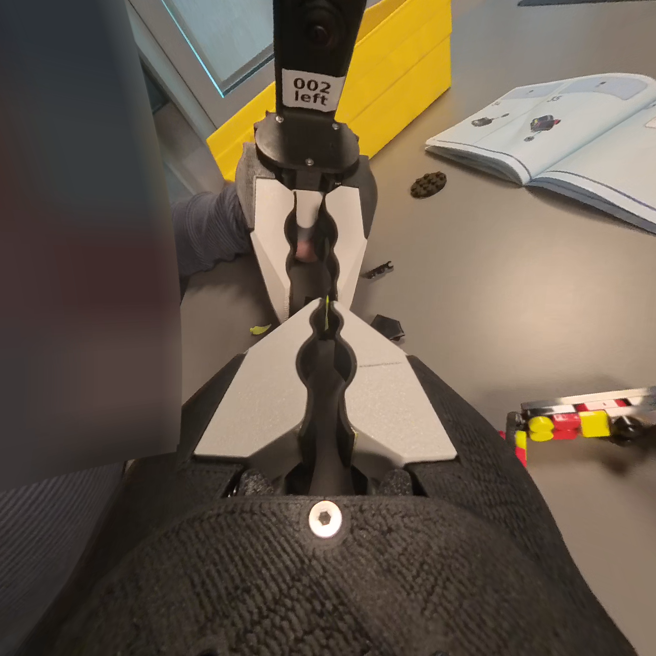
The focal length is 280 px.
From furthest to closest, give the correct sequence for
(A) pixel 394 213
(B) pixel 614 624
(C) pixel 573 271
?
1. (A) pixel 394 213
2. (C) pixel 573 271
3. (B) pixel 614 624

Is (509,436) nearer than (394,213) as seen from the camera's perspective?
Yes

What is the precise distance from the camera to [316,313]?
122 millimetres

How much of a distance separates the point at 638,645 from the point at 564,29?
0.509 meters

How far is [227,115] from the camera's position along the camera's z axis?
2292mm

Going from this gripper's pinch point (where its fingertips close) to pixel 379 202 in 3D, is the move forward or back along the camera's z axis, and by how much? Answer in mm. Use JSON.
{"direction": "forward", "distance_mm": 131}

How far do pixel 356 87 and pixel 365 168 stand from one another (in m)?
0.166

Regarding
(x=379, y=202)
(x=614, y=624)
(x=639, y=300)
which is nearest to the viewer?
(x=614, y=624)

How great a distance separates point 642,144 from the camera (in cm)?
16.0

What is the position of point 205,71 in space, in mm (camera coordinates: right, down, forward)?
(-936, -1962, 2109)

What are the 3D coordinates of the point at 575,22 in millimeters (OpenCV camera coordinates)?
(271, -335, 301)

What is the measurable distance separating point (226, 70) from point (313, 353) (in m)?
2.978

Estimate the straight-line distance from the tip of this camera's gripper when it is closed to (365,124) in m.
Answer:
0.280

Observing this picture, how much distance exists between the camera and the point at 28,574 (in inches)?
6.90

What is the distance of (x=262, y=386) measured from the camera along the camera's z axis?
8.4cm

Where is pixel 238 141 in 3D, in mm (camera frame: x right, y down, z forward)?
(-138, -286, 423)

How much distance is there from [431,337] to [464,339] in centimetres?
1.8

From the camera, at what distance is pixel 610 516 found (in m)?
0.097

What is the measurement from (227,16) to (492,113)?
9.108ft

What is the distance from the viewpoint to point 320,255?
0.756 feet

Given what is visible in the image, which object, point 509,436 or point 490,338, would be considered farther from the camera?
point 490,338

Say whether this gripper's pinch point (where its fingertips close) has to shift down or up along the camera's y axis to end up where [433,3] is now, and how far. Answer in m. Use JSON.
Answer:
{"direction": "up", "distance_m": 0.326}

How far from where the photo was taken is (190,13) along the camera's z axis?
1.924 meters

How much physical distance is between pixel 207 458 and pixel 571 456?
135 mm

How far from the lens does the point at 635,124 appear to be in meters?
0.170

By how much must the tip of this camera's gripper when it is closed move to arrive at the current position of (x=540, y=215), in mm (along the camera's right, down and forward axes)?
(141, -60, 28)

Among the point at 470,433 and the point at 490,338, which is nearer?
the point at 470,433
